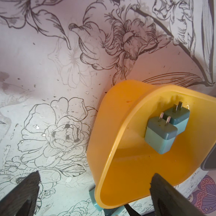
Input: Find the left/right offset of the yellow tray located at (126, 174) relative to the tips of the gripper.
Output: Right 2.0 inches.
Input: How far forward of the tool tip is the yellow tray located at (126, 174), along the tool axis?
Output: 3.2 inches.
